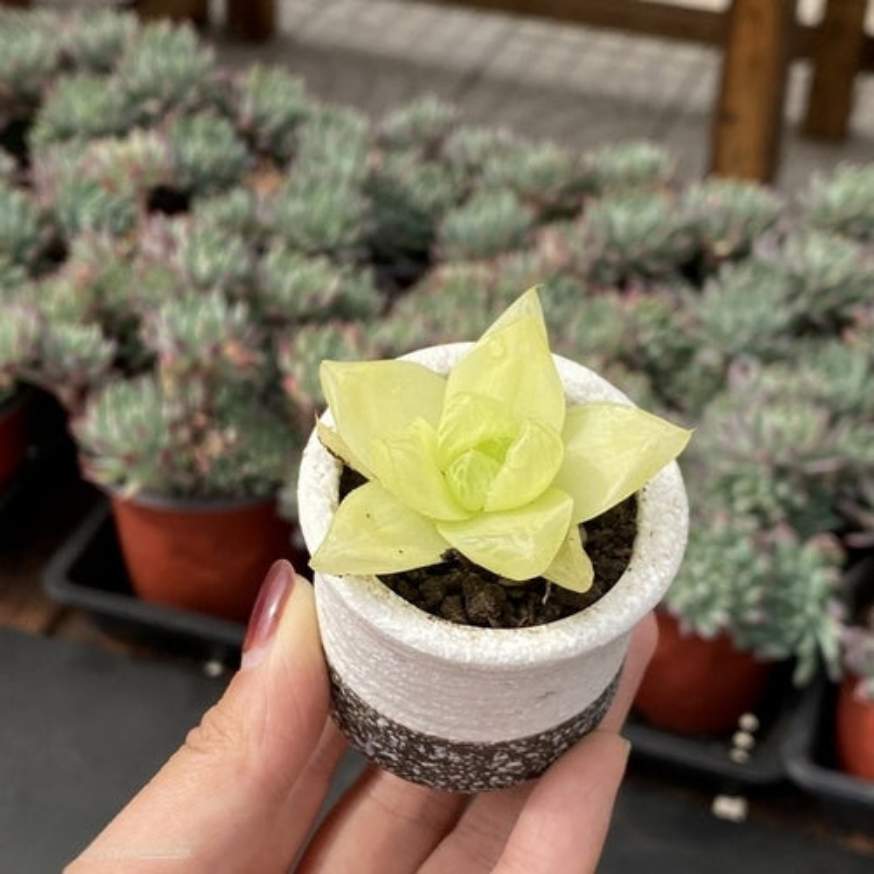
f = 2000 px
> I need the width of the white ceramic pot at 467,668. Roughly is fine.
66 millimeters, roughly.
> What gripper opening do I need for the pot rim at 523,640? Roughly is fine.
roughly 58 millimeters
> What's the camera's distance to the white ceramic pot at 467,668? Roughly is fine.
Maybe 308 millimeters.
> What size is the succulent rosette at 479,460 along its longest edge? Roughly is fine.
Roughly 55 millimeters at its longest.
